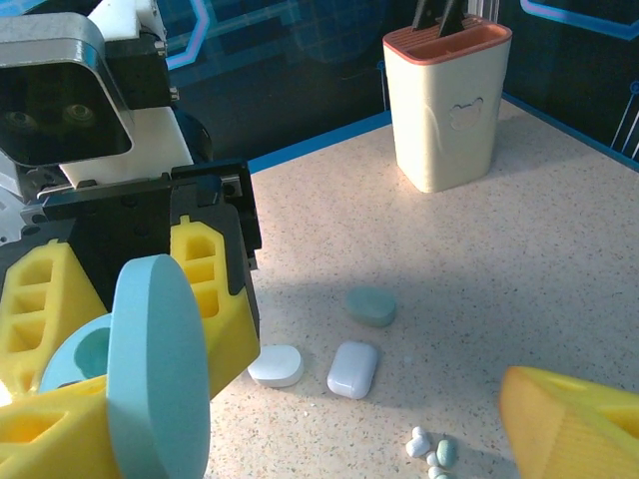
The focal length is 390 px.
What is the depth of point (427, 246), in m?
0.522
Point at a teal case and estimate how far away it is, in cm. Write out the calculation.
Pixel: (371, 305)
Opposite edges: (346, 304), (395, 309)
Span in the image = √((395 - 346)² + (309 - 304)²) = 49 px
Real span ≈ 5.7 cm
Distance from the camera = focal length · real span / span in the image = 390 · 5.7 / 49 = 45.4 cm
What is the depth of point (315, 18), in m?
0.662
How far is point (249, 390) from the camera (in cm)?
42.6
